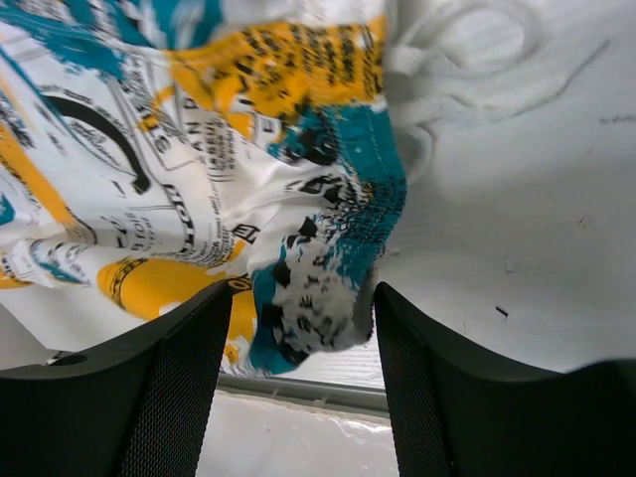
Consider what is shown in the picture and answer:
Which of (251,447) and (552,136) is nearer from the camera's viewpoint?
(552,136)

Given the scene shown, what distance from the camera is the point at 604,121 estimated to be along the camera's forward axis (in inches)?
4.61

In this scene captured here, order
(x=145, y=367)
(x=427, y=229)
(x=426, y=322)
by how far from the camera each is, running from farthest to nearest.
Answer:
(x=427, y=229)
(x=426, y=322)
(x=145, y=367)

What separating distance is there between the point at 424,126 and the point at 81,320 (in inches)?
19.68

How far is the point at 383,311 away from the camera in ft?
0.419

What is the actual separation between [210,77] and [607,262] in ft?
0.540

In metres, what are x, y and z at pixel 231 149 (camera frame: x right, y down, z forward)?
(-0.041, -0.045, 0.182)

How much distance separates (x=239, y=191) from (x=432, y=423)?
0.492ft

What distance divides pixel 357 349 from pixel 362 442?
112mm

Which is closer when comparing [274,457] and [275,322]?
[275,322]

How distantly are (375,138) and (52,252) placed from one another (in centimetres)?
23.5

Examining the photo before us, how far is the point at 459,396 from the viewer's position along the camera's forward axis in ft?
0.198

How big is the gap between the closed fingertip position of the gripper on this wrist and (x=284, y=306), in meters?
0.013

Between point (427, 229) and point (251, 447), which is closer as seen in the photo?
point (427, 229)

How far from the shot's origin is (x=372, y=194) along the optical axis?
149mm

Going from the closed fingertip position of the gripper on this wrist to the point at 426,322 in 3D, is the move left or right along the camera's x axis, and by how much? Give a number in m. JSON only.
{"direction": "right", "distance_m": 0.034}

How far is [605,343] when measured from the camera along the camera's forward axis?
0.161m

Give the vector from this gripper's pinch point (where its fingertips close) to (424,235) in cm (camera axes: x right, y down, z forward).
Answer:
(5.4, -2.1, 2.3)

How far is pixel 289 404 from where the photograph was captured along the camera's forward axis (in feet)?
1.110

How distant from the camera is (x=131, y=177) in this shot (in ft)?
0.760

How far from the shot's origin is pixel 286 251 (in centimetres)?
14.2

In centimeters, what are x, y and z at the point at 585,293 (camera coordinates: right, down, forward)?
(10.6, 1.9, 15.3)

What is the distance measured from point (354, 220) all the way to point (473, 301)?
77 millimetres

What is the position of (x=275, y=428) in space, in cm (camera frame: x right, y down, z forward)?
(-4.1, 17.7, 37.4)

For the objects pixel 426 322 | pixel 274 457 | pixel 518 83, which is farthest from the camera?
pixel 274 457

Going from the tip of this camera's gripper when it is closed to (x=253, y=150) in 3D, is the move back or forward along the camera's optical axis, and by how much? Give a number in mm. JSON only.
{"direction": "forward", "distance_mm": 26}

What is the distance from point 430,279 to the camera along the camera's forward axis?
18.5cm
